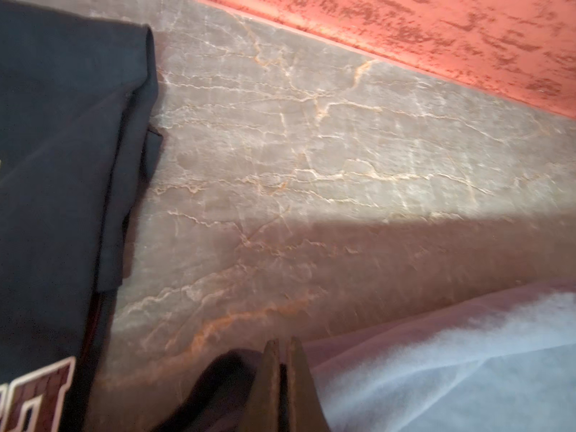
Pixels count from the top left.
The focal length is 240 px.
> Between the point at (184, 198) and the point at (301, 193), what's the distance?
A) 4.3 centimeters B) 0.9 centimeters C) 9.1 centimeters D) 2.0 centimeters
C
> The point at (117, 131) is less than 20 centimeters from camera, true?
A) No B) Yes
B
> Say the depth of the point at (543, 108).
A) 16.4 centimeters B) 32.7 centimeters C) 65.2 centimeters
B
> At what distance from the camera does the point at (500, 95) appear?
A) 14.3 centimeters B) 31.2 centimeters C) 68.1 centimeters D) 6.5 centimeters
B
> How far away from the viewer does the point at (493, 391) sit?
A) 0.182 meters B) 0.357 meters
A
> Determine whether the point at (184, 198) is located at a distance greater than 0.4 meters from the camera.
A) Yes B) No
B
